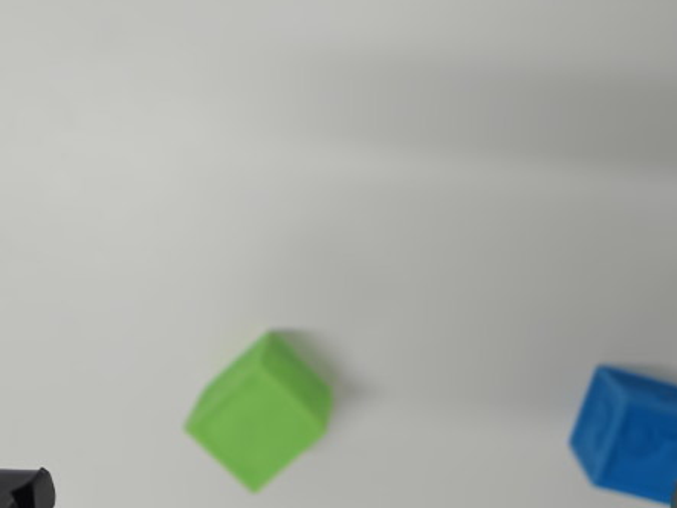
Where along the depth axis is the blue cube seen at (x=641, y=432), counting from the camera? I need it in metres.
0.403 metres
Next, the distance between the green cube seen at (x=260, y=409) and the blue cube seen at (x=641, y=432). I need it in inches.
8.0 inches
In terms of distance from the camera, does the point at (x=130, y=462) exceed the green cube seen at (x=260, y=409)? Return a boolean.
true
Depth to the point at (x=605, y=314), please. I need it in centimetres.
44.4 centimetres
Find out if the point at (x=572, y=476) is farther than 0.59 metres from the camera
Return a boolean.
false
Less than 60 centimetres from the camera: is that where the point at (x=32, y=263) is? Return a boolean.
true
